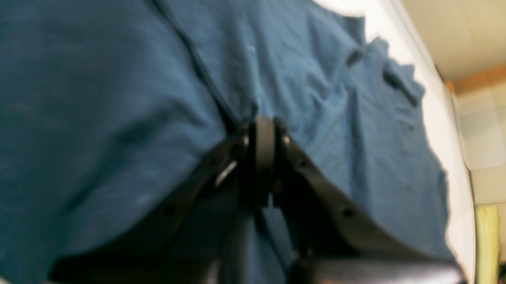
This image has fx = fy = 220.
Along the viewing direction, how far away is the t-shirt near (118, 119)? About 10.4 cm.
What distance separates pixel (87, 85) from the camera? About 10.6 cm from the camera.
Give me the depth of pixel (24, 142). Close to 8.8 cm.
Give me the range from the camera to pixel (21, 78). It's 9.2 cm away.
